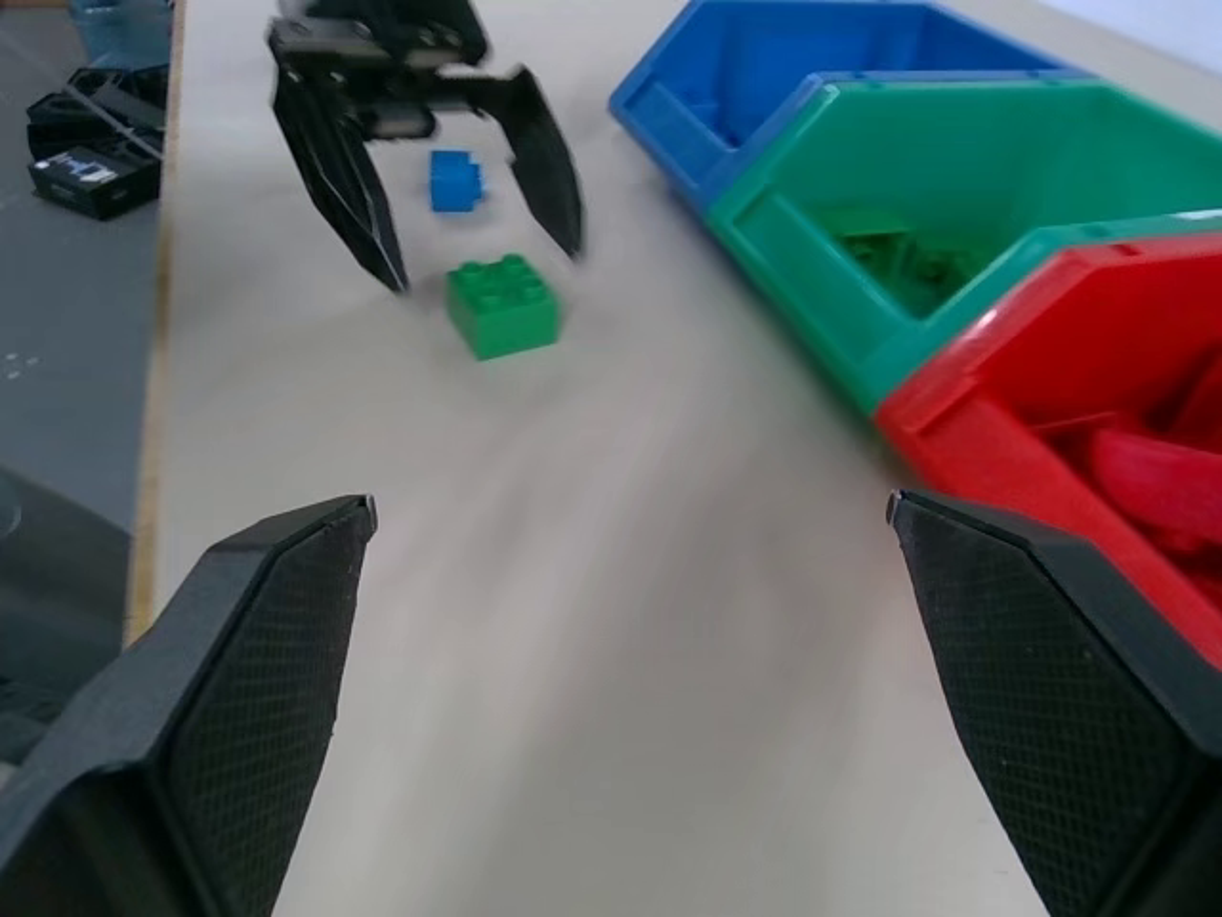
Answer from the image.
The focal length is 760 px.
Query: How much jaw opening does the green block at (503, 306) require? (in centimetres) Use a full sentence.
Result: To grasp the green block at (503, 306), the gripper must open about 3.9 centimeters.
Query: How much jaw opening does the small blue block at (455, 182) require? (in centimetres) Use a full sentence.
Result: To grasp the small blue block at (455, 182), the gripper must open about 2.2 centimeters.
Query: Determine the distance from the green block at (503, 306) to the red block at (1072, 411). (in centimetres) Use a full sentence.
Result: The 3D distance between the green block at (503, 306) and the red block at (1072, 411) comes to 18.7 centimeters.
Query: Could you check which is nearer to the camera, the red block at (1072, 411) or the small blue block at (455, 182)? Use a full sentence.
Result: Checking the red block at (1072, 411) against the small blue block at (455, 182), the one with less depth is the red block.
